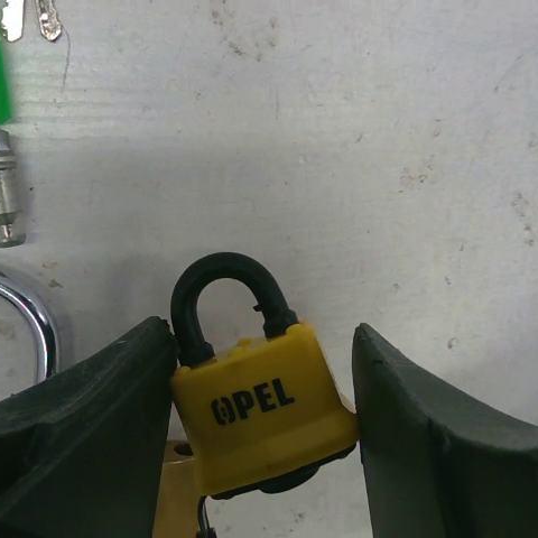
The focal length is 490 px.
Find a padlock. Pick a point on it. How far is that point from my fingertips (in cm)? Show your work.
Where the fingertips would meet: pixel (262, 330), depth: about 14.9 cm
Padlock: pixel (266, 414), depth: about 12.5 cm
Forward = object depth - fingertip depth = 12.5 - 14.9 = -2.4 cm
Right of the fingertips: about 0.2 cm
Down from the fingertips: about 1.9 cm
Distance = sqrt(forward^2 + right^2 + down^2) = sqrt((-2.4)^2 + 0.2^2 + 1.9^2) = 3.1 cm
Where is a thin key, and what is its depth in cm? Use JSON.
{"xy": [52, 28], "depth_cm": 13.8}
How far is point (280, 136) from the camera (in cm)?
17.3
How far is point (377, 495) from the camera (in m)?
0.105
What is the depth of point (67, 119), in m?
0.145
